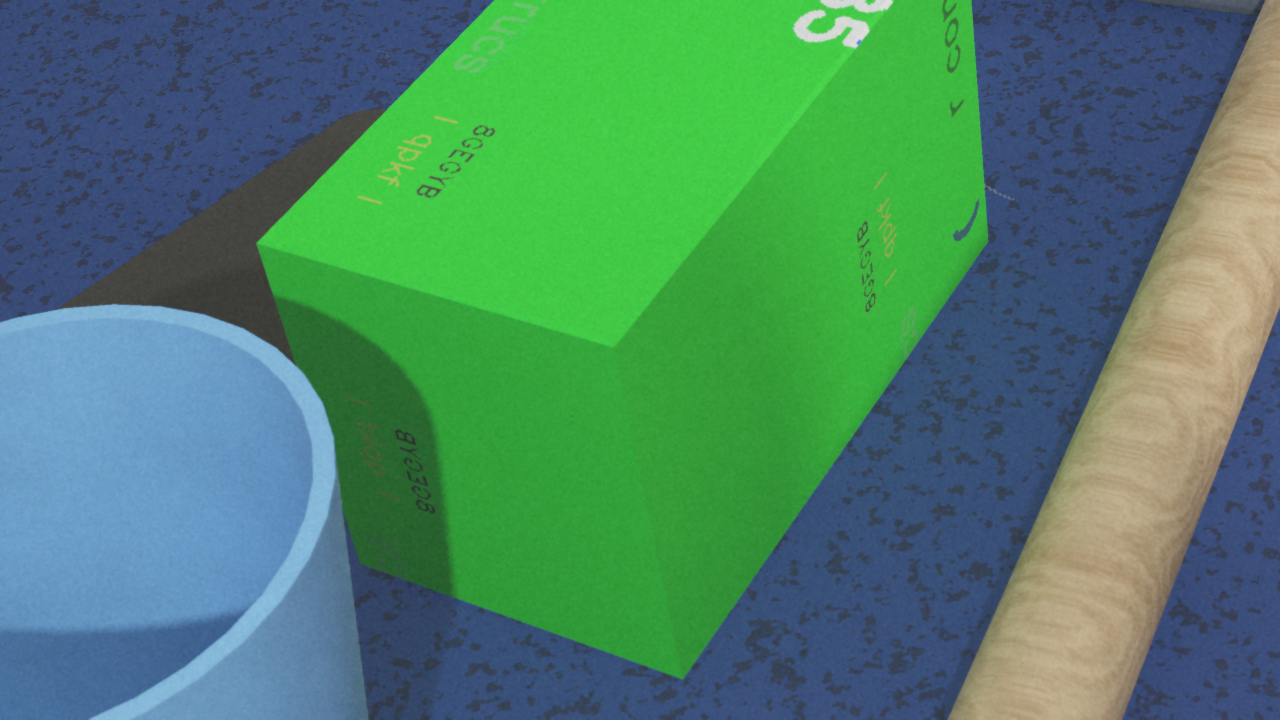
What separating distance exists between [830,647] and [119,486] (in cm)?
12.3

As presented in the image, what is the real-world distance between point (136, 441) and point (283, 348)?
11.2cm

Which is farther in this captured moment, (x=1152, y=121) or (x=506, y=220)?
(x=1152, y=121)

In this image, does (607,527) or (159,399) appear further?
(607,527)

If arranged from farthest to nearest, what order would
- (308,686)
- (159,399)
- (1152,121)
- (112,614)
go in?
(1152,121)
(112,614)
(159,399)
(308,686)

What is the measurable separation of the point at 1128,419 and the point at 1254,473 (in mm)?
35

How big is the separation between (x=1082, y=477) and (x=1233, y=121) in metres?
0.098

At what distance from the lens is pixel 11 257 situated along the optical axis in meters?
0.541

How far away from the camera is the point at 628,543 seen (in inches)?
15.99

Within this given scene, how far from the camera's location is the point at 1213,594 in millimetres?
422

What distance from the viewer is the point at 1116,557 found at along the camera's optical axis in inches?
15.71

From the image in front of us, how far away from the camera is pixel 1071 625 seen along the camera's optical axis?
15.31 inches

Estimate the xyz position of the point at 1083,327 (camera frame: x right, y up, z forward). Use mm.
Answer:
(84, 6, 475)

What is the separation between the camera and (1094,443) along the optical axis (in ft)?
1.373

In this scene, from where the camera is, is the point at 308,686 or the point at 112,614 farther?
the point at 112,614

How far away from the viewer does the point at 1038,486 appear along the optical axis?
447mm

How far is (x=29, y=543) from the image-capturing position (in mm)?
388

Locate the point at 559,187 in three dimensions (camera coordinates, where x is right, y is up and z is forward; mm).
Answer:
(-13, 28, 403)

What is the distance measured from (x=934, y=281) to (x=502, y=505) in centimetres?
10.6

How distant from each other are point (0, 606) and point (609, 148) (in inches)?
4.75

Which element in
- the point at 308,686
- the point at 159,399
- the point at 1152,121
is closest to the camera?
the point at 308,686

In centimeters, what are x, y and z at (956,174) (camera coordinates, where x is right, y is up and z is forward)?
(6.0, 3.5, 47.3)

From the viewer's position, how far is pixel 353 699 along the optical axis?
358mm
